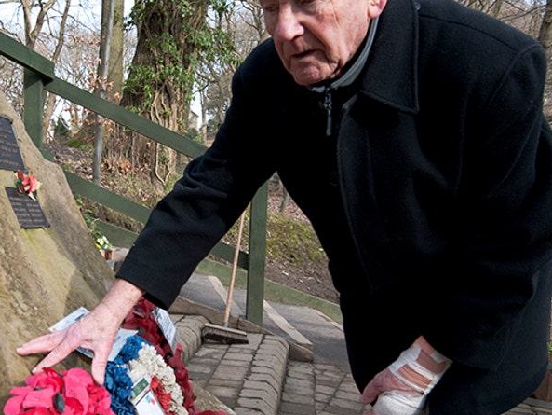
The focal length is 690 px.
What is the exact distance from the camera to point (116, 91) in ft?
42.4

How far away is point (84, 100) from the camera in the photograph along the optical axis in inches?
186

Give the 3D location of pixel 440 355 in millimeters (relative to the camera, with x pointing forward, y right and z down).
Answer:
(1705, 381, 348)

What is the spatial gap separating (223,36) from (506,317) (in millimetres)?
9741

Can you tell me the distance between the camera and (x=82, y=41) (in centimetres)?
1718

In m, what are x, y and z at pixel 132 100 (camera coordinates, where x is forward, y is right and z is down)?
(10.17, -2.14, -1.60)

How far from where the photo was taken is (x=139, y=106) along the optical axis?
1011cm

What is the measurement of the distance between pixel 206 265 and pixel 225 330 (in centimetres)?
109

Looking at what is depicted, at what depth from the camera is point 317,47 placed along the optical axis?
62.2 inches

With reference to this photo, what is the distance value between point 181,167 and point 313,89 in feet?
38.4

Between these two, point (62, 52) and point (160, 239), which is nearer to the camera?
point (160, 239)

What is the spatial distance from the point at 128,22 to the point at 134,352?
369 inches

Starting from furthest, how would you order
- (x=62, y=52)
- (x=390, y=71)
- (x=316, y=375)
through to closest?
1. (x=62, y=52)
2. (x=316, y=375)
3. (x=390, y=71)

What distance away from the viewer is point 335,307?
6.83 m

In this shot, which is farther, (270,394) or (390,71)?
(270,394)

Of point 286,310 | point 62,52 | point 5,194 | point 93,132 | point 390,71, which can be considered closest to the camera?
point 390,71

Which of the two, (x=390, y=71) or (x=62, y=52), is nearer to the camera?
(x=390, y=71)

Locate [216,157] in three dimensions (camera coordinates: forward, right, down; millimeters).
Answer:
(2037, -177, -148)

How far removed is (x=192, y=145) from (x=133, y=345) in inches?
150

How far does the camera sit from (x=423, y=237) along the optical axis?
1712mm

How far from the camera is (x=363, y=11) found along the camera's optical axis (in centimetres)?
160

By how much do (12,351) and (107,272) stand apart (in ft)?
3.85

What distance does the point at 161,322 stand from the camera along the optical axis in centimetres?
242
